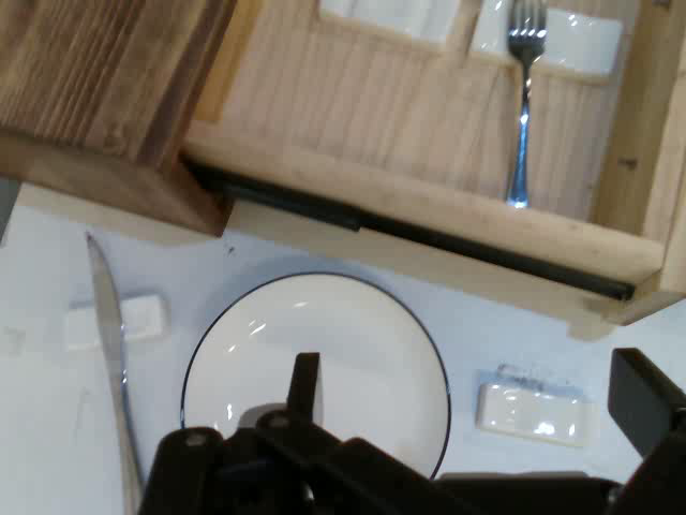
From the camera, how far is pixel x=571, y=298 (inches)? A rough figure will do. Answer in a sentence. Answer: Pixel x=571, y=298 sits about 18 inches away.
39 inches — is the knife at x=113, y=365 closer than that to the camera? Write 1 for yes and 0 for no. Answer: 1
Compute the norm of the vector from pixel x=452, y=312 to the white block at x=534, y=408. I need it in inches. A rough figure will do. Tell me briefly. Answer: 3 inches
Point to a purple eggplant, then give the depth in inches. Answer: I can't answer that: there isn't a purple eggplant in the photo.
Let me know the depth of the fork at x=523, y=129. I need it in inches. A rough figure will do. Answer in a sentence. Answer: It's roughly 19 inches from the lens.
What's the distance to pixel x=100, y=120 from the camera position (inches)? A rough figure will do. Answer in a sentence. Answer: I'd say 15 inches.
